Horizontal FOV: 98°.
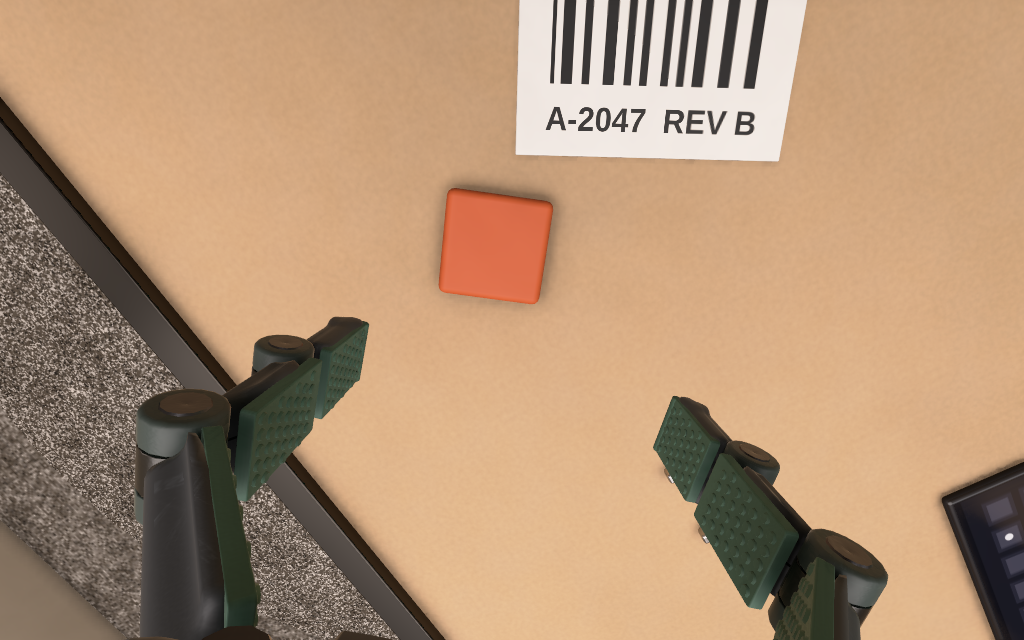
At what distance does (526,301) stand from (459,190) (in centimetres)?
9.9

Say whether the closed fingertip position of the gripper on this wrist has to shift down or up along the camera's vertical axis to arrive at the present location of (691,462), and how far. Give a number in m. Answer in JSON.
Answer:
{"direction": "down", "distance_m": 0.020}

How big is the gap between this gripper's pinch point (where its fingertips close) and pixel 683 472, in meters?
0.064

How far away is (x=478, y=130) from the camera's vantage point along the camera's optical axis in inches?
13.18

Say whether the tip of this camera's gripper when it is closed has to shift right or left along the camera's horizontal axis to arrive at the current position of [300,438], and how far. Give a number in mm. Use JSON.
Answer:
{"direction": "left", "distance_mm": 62}

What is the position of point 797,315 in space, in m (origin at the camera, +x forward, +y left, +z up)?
(0.373, -0.239, 0.004)

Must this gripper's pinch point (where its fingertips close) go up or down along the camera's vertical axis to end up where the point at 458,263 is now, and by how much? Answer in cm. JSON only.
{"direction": "up", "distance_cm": 7.3}

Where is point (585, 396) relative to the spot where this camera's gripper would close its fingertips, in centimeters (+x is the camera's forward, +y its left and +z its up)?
(22.6, -6.3, -3.9)

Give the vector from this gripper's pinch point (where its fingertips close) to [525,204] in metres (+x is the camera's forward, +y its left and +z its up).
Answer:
(0.168, -0.008, 0.116)

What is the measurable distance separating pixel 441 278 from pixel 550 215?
3.85 inches

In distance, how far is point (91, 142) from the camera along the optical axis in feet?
1.109

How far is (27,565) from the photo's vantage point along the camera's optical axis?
136.5 centimetres

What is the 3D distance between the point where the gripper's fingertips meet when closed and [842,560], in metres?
0.102

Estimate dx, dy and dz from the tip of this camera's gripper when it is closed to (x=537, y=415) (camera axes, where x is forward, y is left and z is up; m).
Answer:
(0.231, -0.021, -0.057)

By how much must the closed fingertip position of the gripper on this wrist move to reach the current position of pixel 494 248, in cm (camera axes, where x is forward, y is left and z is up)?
(17.7, 1.5, 8.4)

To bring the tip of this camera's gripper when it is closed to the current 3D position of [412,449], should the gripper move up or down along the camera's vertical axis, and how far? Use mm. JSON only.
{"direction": "down", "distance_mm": 90}

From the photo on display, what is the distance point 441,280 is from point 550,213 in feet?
0.326

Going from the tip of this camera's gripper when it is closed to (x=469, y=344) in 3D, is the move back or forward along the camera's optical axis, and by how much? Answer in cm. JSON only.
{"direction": "forward", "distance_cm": 21.3}

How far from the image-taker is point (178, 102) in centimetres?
33.0

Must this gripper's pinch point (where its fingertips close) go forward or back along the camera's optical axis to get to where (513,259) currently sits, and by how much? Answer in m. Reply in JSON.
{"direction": "forward", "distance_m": 0.179}
